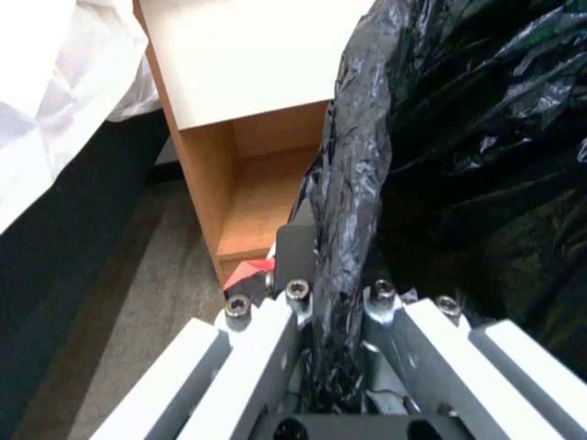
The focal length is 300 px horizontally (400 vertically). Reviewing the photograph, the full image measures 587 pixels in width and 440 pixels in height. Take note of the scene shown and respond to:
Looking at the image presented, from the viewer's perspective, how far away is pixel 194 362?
0.074m

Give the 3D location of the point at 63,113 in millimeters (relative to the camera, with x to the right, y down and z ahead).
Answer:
(-229, -80, 297)

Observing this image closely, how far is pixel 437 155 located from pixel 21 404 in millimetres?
429

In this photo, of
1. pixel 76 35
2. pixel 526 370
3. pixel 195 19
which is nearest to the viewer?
pixel 526 370

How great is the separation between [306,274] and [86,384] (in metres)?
0.620

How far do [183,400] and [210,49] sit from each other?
1.387ft

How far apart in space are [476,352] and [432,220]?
0.135 metres

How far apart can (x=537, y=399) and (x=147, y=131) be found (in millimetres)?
655

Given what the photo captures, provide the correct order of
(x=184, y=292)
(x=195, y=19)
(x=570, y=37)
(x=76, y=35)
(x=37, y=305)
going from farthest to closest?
1. (x=184, y=292)
2. (x=195, y=19)
3. (x=37, y=305)
4. (x=76, y=35)
5. (x=570, y=37)

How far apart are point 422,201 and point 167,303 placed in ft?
1.926

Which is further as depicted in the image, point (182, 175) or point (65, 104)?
point (182, 175)

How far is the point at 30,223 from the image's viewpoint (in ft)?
1.078

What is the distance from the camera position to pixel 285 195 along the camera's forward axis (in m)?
0.699

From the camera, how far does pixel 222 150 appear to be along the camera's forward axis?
0.697m

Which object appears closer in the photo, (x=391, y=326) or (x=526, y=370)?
(x=526, y=370)

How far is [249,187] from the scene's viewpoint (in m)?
0.743

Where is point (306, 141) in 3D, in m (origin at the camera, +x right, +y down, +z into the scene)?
(0.040, -0.161, 0.823)

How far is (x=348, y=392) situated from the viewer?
0.087 metres

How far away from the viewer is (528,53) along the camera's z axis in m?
0.148

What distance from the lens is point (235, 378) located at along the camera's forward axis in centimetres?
6.9

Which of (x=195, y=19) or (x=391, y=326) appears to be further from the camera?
(x=195, y=19)

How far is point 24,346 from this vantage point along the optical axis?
12.41 inches

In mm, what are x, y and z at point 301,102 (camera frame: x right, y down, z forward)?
(14, -133, 454)
